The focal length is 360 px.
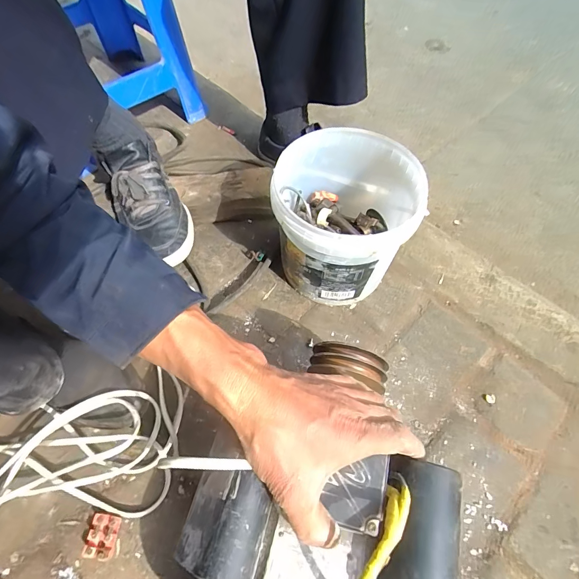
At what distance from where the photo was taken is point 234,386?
10.18 inches

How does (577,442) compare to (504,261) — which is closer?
(577,442)

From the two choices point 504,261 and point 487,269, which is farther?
point 504,261

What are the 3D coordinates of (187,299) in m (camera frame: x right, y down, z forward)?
(-0.082, 0.008, 0.287)

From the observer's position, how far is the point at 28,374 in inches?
12.88

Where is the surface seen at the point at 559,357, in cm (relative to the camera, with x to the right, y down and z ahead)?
(42.1, 10.6, 55.4)

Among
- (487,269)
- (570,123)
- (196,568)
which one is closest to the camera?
(196,568)

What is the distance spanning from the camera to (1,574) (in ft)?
1.368

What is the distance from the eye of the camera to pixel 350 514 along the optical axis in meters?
0.266

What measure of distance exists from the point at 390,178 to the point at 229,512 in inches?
19.43

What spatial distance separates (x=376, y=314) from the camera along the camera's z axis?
579mm

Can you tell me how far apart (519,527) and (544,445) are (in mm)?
113

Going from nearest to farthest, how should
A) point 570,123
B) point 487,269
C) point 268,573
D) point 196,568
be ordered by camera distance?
point 196,568
point 268,573
point 487,269
point 570,123

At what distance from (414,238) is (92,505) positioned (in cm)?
63.9

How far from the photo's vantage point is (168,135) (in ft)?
2.741

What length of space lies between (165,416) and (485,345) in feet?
1.611

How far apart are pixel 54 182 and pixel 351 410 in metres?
0.289

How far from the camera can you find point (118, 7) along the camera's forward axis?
0.901m

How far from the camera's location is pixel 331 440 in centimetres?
25.6

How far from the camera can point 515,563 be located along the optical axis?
1.405ft

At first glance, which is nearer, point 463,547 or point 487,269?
point 463,547

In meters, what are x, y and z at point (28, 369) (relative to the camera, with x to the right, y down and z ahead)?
(-0.241, 0.074, 0.329)

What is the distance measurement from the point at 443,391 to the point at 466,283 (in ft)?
0.661
